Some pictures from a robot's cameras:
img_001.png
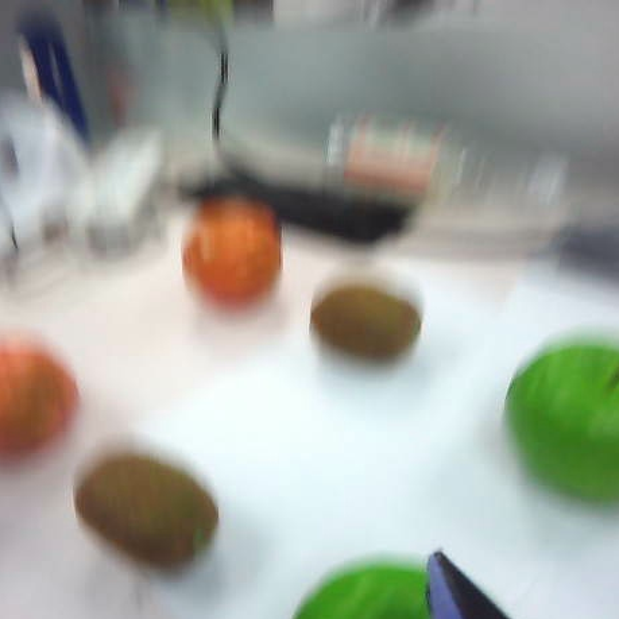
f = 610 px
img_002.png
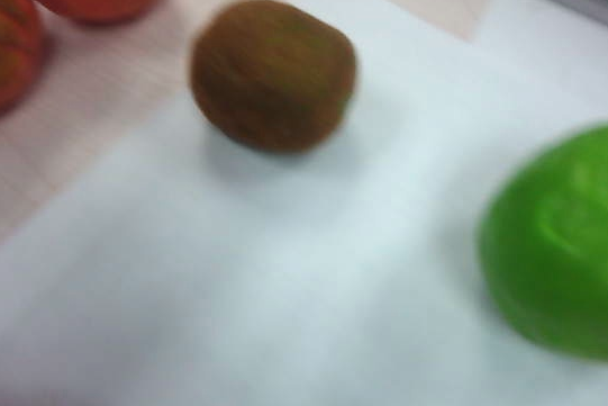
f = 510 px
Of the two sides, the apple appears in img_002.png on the right.
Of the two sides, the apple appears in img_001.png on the right.
